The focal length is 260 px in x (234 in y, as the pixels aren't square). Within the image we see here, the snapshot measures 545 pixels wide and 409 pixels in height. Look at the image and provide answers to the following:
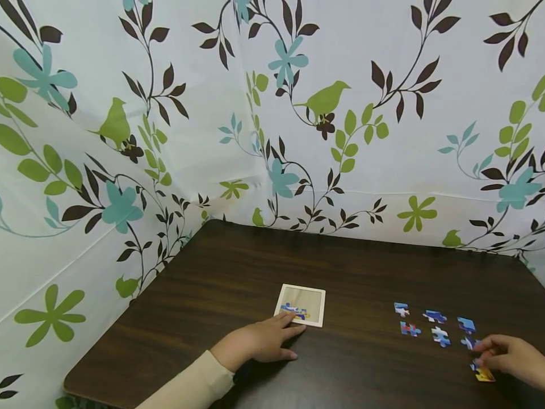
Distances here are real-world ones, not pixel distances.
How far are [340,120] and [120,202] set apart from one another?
49.1 cm

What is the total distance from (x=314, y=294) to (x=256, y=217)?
0.322 meters

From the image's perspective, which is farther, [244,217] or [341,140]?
[244,217]

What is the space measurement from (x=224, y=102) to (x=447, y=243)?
2.475 ft

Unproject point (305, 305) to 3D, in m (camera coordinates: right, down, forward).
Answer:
(0.078, 0.266, 0.612)

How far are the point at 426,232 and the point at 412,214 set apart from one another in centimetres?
9.3

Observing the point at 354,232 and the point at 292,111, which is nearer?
the point at 292,111

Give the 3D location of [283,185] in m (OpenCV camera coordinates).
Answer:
(0.030, -0.056, 0.684)

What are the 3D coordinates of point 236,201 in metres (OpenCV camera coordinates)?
(-0.119, -0.010, 0.871)

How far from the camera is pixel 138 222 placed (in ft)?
1.944

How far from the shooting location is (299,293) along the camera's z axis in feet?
2.125

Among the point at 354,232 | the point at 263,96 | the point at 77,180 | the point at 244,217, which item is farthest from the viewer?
the point at 244,217

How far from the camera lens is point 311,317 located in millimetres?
585

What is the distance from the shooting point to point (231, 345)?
16.44 inches

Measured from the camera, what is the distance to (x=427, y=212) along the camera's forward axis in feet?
2.228

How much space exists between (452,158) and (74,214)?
755mm

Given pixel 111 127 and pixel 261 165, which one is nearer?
pixel 111 127

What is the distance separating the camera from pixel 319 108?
55.5cm

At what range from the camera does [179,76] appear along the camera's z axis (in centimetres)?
54.5

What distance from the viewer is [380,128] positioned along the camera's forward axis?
55.8cm

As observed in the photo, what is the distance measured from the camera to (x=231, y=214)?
2.985 ft

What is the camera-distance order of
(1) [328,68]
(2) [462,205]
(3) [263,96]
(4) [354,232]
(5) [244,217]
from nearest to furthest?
(1) [328,68], (3) [263,96], (2) [462,205], (4) [354,232], (5) [244,217]

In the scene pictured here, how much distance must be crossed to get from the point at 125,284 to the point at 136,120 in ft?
1.277
